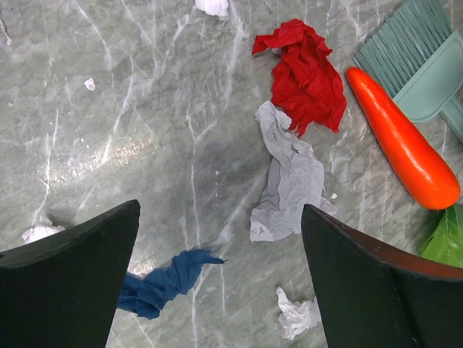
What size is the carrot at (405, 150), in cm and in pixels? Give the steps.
Physical size ≈ 16.9 cm
Edges: (346, 75), (449, 205)
Apparent size = √((449 − 346)² + (205 − 75)²) = 166 px
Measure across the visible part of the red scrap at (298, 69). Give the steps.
Physical size ≈ 9.5 cm
Edges: (281, 25), (321, 124)
Apparent size = √((321 − 281)² + (124 − 25)²) = 107 px
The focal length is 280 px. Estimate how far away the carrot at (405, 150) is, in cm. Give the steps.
Distance = focal length × physical size ÷ apparent size = 280 × 16.9 ÷ 166 = 28.5 cm
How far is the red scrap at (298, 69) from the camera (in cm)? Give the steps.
Distance = focal length × physical size ÷ apparent size = 280 × 9.5 ÷ 107 = 24.9 cm
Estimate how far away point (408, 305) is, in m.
0.060
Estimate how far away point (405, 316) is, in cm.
6.2
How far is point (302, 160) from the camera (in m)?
0.279
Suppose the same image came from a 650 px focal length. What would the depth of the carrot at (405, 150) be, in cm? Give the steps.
Distance = focal length × physical size ÷ apparent size = 650 × 16.9 ÷ 166 = 66.2 cm
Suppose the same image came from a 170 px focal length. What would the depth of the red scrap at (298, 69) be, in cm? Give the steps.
Distance = focal length × physical size ÷ apparent size = 170 × 9.5 ÷ 107 = 15.1 cm
